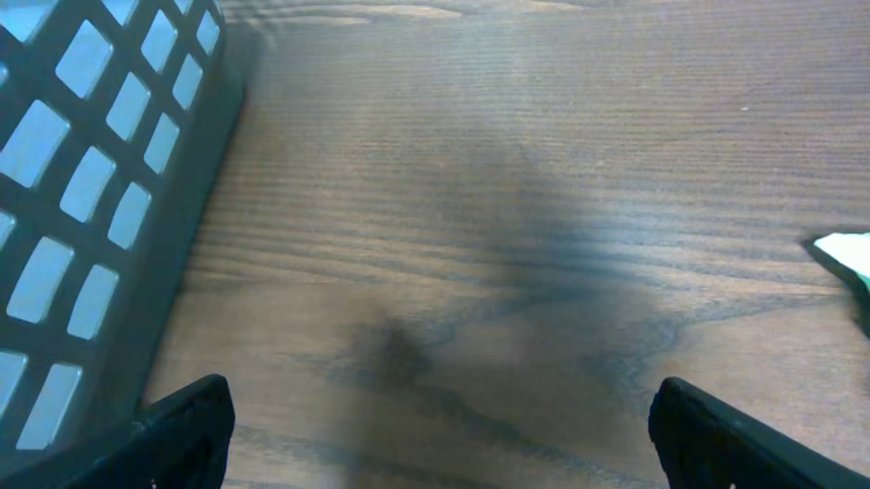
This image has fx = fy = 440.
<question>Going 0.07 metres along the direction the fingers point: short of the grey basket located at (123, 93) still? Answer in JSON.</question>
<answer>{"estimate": true}</answer>
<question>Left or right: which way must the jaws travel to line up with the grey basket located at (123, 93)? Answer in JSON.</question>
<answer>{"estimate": "left"}</answer>
